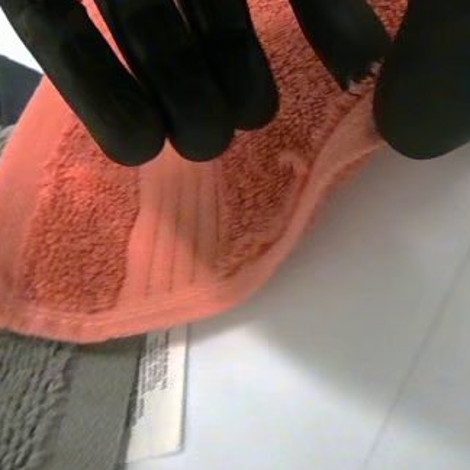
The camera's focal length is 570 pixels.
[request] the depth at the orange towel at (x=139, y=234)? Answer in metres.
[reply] 0.154
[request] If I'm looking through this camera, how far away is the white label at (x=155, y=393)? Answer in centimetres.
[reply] 14.2
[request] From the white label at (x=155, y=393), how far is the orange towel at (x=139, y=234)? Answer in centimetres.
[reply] 4.1
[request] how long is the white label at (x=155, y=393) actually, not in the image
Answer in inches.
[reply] 1.2
